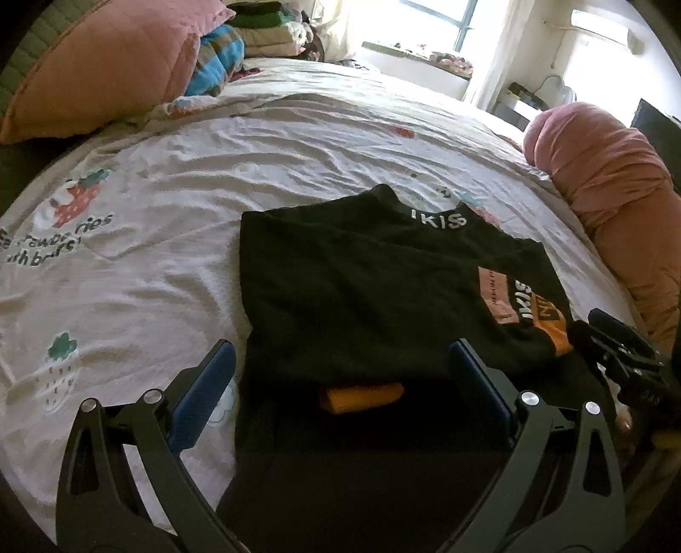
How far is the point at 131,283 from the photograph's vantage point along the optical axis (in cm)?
17.0

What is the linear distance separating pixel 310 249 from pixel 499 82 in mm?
3075

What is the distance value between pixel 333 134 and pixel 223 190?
0.235 meters

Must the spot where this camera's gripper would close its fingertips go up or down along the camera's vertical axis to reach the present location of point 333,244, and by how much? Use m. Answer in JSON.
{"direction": "up", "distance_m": 0.059}

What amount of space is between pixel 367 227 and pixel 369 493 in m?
0.226

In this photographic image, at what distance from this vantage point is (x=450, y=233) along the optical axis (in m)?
0.291

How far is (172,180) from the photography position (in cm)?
25.3

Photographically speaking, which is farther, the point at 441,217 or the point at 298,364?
the point at 441,217

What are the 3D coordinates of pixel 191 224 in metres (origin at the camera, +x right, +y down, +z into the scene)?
(-0.144, -0.046, 0.223)

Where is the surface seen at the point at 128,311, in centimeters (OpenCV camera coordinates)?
(-16.7, 3.1, 15.6)

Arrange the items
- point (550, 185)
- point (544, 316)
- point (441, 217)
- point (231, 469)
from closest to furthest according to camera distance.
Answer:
point (231, 469), point (544, 316), point (441, 217), point (550, 185)

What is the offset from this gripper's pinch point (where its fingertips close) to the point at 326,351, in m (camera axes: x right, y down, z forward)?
(-0.008, 0.015, 0.027)

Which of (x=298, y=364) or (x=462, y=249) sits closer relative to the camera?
(x=298, y=364)

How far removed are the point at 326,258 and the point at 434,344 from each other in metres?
0.111

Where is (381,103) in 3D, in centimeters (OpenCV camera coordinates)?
(13.0, -52.8, 69.2)

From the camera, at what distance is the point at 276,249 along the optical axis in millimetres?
214

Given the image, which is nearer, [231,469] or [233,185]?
[231,469]

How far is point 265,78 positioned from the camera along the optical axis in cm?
70.0

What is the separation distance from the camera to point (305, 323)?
0.169 meters

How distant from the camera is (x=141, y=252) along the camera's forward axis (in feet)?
0.623

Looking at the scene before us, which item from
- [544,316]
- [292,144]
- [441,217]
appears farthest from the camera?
[292,144]

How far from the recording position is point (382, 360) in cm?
15.6

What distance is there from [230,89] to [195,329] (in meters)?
0.697

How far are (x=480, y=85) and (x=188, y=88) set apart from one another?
281.9 centimetres

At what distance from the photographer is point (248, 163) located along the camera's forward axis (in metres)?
0.303

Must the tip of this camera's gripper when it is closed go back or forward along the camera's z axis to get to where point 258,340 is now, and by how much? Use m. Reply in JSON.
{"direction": "forward", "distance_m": 0.025}

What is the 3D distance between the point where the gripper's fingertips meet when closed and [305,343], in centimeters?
3.6
